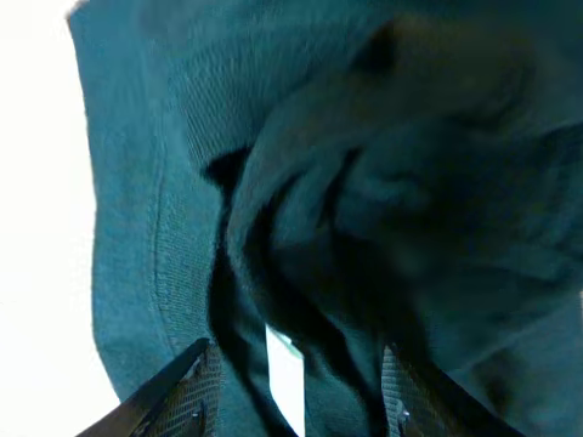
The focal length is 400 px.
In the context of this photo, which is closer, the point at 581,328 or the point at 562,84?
the point at 562,84

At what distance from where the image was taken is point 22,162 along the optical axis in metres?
0.190

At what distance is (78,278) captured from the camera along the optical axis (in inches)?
7.99

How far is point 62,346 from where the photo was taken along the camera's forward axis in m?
0.222

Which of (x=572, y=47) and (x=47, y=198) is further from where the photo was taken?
(x=47, y=198)

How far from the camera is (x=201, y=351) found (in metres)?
0.085

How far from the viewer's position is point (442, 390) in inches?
2.61

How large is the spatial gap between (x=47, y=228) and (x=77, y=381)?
9.3cm

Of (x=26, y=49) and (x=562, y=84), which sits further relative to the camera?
(x=26, y=49)

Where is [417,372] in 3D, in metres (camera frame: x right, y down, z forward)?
(0.024, 0.029, 0.074)

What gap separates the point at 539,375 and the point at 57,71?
23.4cm

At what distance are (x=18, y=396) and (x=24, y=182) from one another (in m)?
0.144

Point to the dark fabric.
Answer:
(401, 206)

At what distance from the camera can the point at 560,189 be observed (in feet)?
0.438

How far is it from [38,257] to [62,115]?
0.258 ft

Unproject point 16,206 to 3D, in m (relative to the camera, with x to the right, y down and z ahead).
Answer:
(-0.138, -0.006, 0.200)

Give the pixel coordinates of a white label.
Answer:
[282,365]

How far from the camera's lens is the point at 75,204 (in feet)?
0.619

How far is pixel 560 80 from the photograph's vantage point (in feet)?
0.395
